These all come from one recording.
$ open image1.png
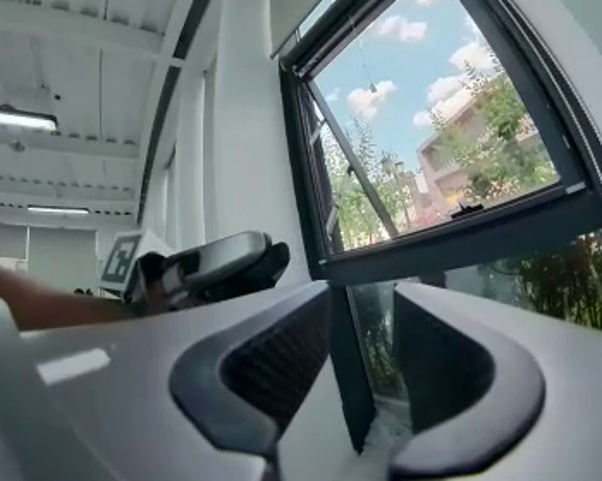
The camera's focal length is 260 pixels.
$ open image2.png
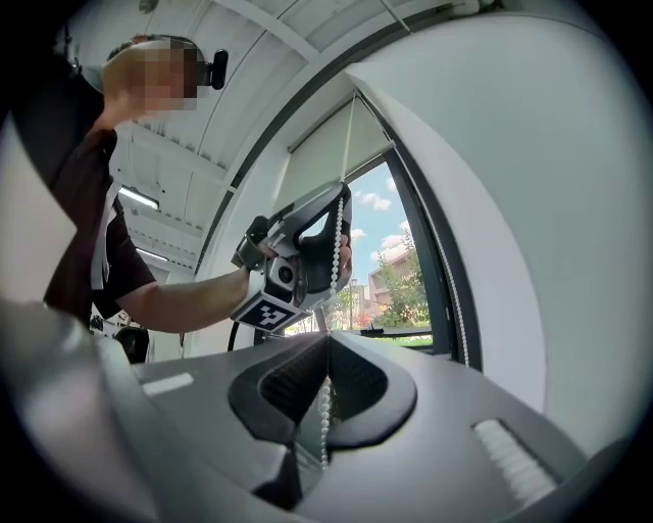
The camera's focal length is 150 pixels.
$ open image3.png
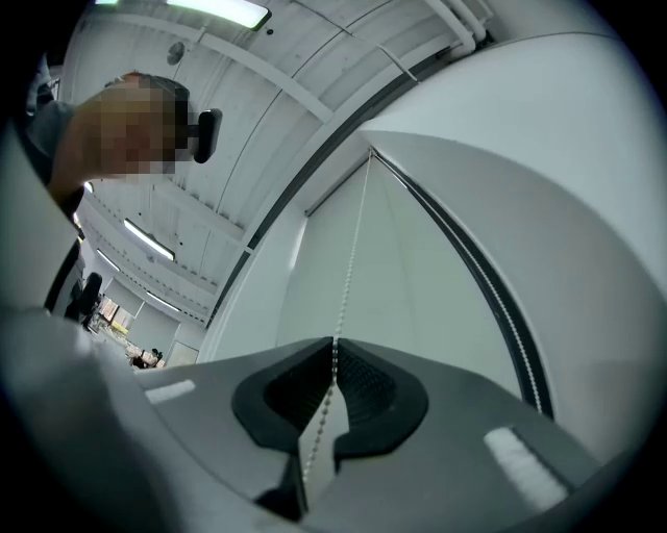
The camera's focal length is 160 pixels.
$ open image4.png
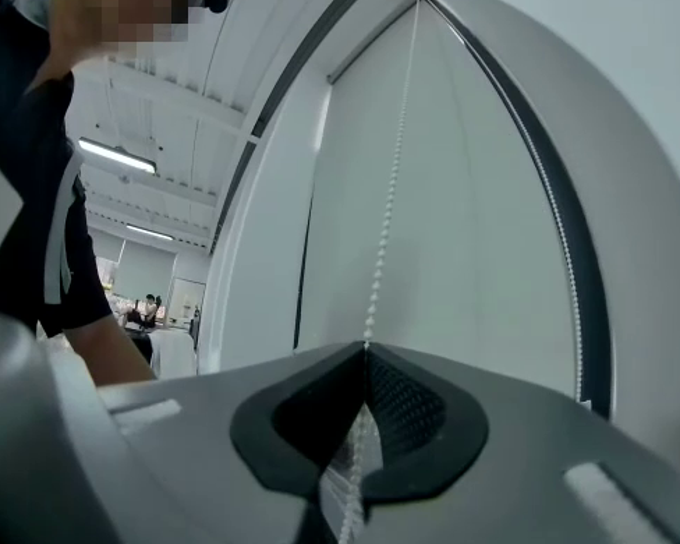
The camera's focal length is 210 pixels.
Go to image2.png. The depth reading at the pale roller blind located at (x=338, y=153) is 62.3 cm.
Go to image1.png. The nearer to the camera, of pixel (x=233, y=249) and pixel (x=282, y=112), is pixel (x=233, y=249).
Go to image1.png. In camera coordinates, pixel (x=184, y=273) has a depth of 24.3 cm.
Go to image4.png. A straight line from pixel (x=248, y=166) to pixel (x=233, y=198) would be 93.1 cm long.
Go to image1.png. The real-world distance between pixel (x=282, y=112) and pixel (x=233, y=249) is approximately 77.7 cm.
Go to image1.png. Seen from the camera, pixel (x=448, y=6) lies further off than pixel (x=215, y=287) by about 19.0 cm.
